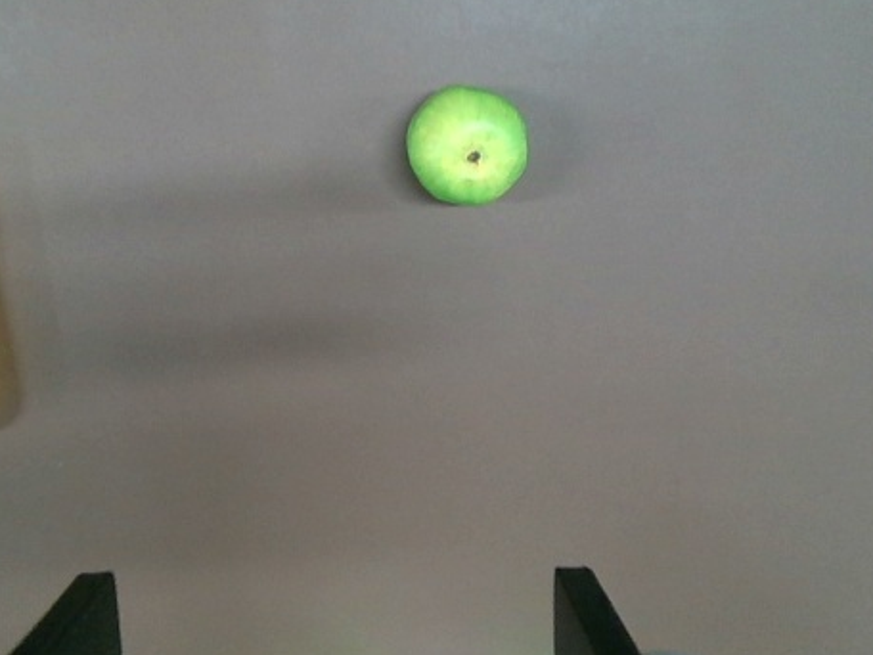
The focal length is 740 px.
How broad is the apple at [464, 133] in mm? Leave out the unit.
73
